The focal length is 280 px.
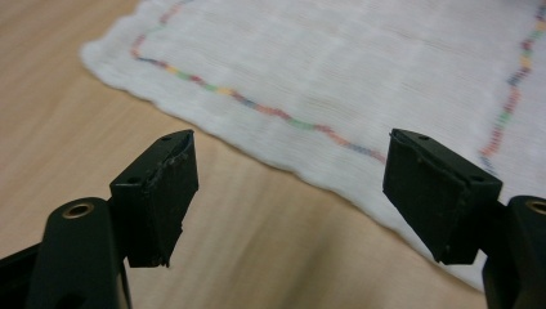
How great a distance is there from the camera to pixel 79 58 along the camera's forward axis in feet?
0.638

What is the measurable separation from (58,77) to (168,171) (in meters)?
0.169

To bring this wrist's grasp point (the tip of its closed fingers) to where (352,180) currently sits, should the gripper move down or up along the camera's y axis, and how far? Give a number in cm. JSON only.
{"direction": "down", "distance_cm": 1.8}

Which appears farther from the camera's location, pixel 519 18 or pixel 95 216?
pixel 519 18

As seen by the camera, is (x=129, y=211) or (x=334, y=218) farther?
(x=334, y=218)

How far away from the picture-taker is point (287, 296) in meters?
0.123

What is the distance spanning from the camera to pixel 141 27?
206 mm

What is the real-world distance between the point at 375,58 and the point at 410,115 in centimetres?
4.7

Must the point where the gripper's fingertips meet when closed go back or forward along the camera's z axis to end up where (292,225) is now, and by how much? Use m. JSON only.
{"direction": "forward", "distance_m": 0.029}

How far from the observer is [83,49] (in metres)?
0.198

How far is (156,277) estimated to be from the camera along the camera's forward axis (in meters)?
0.129

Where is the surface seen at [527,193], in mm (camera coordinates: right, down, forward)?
(128, 20, 140)

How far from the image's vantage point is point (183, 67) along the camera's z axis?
0.186m

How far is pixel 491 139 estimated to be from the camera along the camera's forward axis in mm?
154

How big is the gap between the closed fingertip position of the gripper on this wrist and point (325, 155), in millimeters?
52

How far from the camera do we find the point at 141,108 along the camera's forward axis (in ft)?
0.566

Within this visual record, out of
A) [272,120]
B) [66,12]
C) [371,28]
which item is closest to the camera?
[272,120]

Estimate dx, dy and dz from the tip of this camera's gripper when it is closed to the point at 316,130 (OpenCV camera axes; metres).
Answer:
(0.020, -0.009, 0.053)

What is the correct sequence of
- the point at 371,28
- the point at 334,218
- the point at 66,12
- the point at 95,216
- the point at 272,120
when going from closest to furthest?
1. the point at 95,216
2. the point at 334,218
3. the point at 272,120
4. the point at 371,28
5. the point at 66,12

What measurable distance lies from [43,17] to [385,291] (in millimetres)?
299

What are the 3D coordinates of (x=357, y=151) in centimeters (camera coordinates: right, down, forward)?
(4.6, -0.2, 15.4)

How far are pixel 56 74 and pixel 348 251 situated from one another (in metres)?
0.217

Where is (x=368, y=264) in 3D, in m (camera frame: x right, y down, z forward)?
(0.044, 0.050, 0.128)

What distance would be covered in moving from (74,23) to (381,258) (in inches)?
10.40

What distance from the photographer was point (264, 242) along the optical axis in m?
0.134

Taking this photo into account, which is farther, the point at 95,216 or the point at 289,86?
the point at 289,86

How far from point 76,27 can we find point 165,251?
8.62 inches
